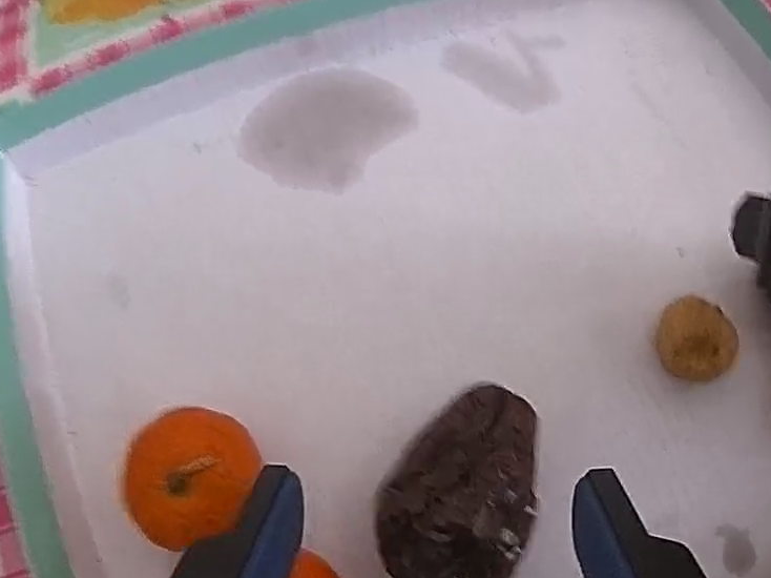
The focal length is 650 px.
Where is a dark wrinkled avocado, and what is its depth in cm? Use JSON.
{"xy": [460, 514], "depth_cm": 13.6}
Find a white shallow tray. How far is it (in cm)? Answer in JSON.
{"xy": [420, 223], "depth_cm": 20.0}
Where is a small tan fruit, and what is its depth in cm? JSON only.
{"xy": [696, 341], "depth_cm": 17.1}
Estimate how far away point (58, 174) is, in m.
0.199
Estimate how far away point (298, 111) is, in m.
0.213
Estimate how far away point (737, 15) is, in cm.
23.2
